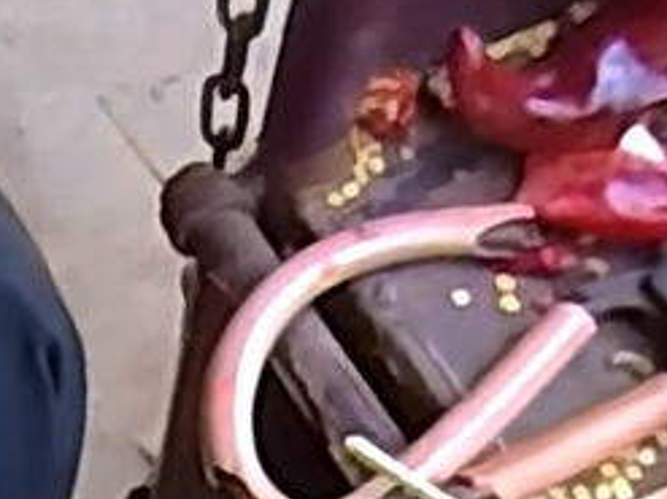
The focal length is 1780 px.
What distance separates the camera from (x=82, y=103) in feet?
2.97

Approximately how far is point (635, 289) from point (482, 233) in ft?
0.11

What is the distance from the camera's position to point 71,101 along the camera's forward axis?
921mm

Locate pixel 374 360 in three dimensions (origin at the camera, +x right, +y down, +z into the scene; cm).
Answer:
(0.8, 2.2, 36.4)

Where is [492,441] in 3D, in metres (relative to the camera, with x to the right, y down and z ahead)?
(0.030, 0.036, 0.342)

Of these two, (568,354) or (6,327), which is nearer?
(6,327)

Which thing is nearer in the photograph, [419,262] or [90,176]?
[419,262]

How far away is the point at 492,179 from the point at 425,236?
0.03 m

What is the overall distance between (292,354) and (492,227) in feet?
0.16

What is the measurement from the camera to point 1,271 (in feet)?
1.03

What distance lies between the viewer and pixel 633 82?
0.38 metres

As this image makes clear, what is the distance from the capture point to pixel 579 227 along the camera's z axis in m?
0.38

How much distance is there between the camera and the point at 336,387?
363mm

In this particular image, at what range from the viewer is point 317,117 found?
0.36m

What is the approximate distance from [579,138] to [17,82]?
58.6 centimetres

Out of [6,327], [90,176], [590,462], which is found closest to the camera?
[6,327]

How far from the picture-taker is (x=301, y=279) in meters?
0.36

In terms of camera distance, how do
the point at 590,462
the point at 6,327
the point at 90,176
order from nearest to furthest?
1. the point at 6,327
2. the point at 590,462
3. the point at 90,176

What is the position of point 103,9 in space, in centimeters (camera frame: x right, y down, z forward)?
(-12.2, -12.9, 95.0)

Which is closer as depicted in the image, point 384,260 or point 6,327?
point 6,327

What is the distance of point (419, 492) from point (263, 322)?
4.7cm

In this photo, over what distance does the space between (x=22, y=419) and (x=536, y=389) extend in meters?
0.10

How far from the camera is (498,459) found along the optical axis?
341 mm
